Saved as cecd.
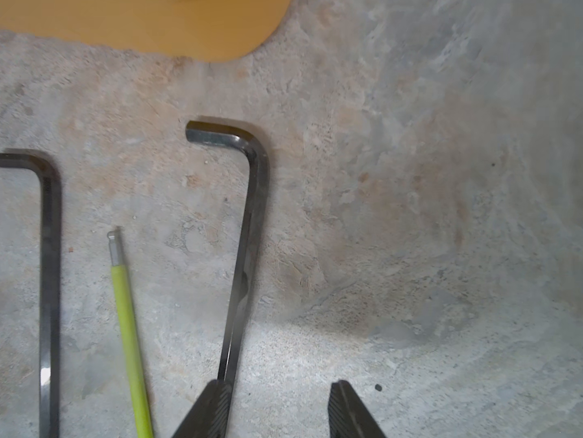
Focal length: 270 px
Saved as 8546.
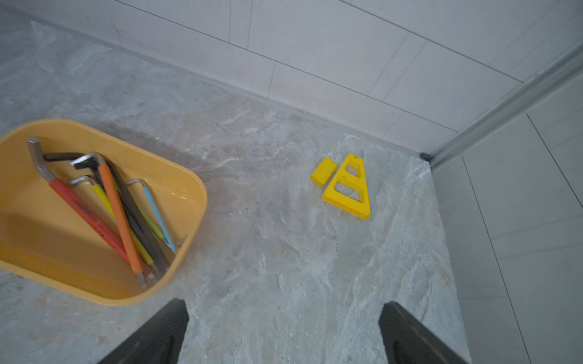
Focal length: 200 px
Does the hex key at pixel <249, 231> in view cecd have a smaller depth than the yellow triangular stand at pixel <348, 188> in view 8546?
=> yes
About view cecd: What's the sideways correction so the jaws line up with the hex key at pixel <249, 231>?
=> 1.7cm left
